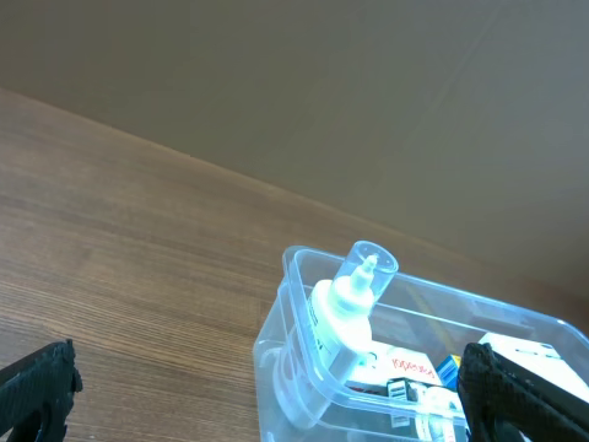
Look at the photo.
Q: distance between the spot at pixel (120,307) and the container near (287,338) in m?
0.140
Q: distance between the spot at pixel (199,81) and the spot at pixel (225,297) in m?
0.319
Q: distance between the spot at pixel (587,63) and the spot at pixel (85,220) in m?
0.667
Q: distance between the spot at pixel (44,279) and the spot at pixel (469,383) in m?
0.308
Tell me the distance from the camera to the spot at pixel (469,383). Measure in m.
0.094
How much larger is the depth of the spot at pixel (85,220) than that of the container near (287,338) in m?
0.114
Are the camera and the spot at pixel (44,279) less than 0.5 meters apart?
yep
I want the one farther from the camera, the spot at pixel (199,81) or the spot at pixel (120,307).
spot at pixel (199,81)
